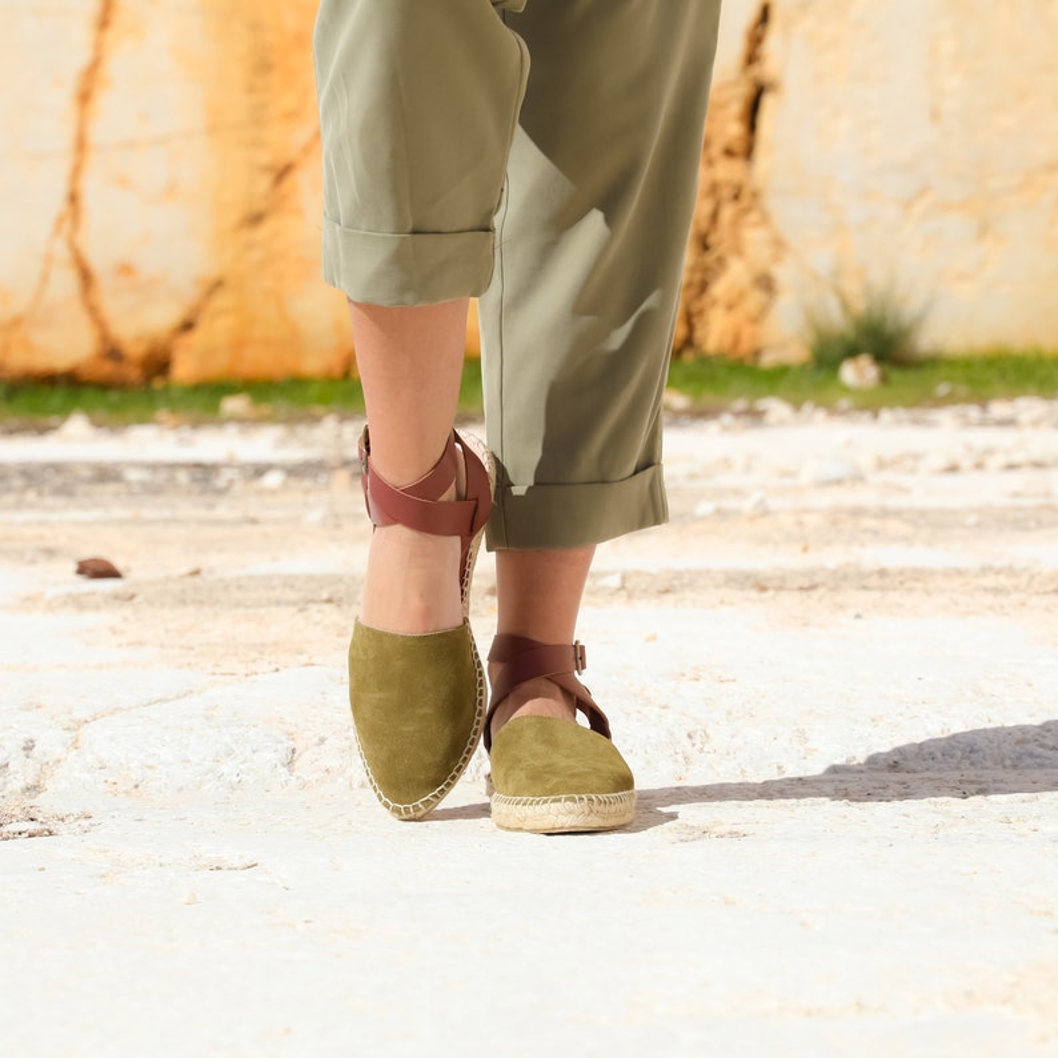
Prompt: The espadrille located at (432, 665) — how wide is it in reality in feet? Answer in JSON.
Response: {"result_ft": 0.3}

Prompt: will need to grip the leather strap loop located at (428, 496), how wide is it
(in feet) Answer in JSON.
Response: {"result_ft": 0.3}

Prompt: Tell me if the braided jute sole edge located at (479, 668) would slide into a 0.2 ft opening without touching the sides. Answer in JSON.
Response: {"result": false}

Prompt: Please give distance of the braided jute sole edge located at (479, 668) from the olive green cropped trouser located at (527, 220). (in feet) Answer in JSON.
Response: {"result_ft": 1.0}

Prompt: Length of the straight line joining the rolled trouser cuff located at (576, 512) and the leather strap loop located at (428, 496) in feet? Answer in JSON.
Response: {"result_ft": 0.4}

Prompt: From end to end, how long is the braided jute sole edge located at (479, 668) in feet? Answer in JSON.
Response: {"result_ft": 0.8}

